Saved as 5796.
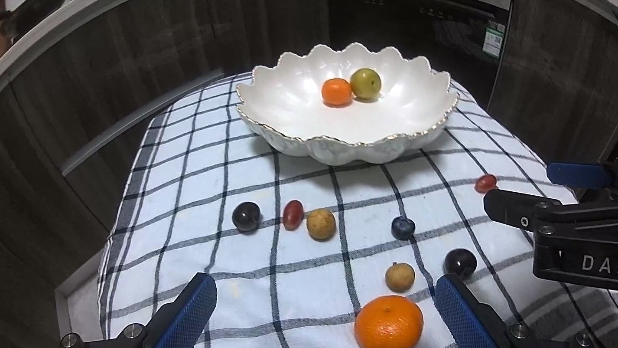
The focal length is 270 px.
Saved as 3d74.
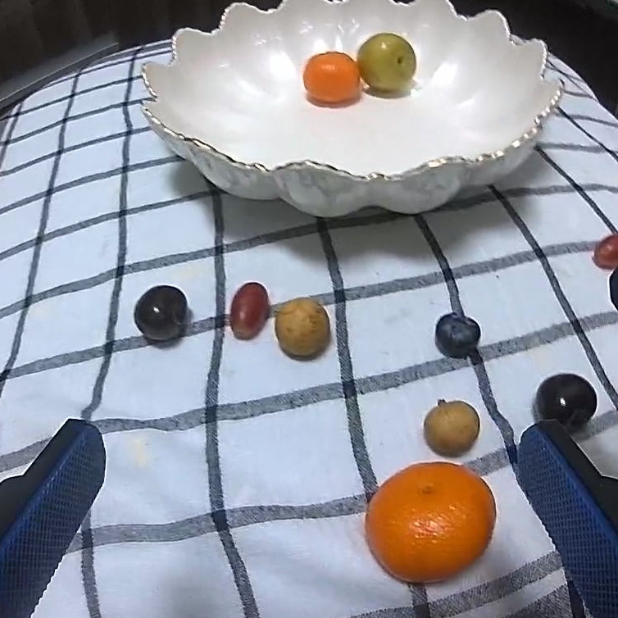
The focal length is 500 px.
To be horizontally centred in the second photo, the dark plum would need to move left.
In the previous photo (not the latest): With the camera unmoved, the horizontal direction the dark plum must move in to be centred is left.
